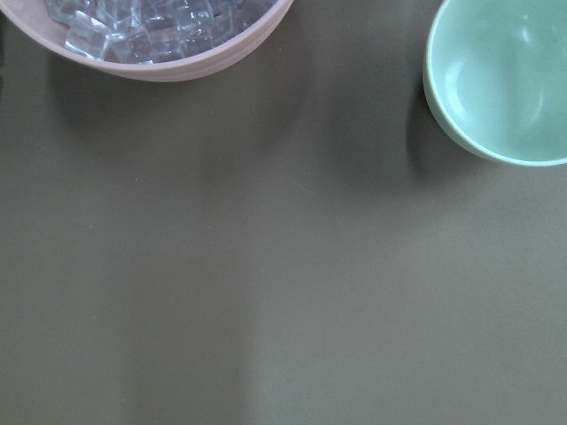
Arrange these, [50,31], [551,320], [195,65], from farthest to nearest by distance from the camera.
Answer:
[551,320], [50,31], [195,65]

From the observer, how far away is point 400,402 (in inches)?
11.99

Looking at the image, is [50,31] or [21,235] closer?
[50,31]

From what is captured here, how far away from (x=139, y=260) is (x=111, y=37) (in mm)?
156

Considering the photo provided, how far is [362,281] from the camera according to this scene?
0.31 meters

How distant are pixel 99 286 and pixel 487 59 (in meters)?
0.34

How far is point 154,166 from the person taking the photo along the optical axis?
312 millimetres

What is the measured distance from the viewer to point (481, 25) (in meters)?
0.30

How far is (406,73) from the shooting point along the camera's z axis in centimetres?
31.4

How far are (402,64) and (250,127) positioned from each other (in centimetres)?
12.7

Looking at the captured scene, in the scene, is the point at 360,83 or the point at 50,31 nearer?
the point at 50,31

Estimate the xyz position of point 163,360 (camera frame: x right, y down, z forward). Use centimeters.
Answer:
(-9.1, 11.2, 30.7)

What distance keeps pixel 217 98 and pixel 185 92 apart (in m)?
0.03

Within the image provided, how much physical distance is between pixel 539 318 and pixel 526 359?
32mm

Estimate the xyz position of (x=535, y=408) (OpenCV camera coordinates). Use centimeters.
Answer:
(18.7, 14.7, 30.4)

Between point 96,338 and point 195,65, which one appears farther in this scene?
point 96,338

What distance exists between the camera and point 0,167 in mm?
313

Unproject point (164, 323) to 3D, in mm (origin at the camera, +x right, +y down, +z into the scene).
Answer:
(-90, 85, 308)

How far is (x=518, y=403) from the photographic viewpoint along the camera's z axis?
30.4cm

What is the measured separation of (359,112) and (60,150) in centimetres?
23.0

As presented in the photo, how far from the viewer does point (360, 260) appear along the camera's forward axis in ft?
1.01

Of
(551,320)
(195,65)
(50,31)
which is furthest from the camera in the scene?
(551,320)

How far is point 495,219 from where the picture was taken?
30.9cm
